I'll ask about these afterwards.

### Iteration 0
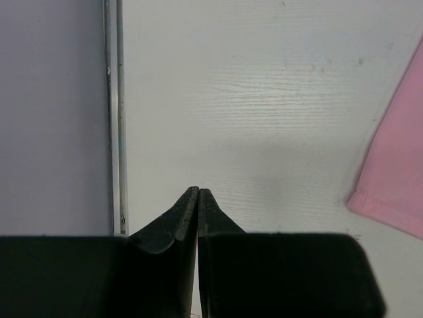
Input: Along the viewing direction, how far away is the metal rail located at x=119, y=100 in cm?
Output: 34.3

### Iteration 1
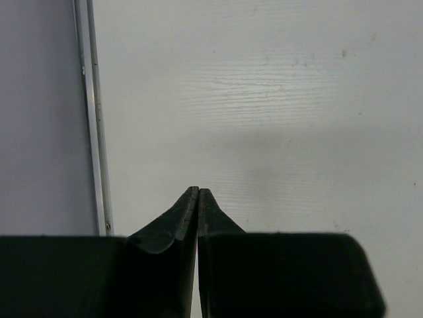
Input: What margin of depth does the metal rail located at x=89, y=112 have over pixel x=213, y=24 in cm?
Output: 5.6
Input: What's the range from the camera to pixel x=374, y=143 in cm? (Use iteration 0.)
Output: 27.2
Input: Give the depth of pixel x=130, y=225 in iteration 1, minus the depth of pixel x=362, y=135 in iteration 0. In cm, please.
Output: 6.6
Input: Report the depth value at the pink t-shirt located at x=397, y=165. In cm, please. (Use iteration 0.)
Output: 26.9
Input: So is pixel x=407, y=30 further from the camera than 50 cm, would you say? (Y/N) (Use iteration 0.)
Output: N
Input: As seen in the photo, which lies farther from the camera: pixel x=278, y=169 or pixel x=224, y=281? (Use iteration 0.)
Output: pixel x=278, y=169
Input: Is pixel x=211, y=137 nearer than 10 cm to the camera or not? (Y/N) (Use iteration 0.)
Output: N
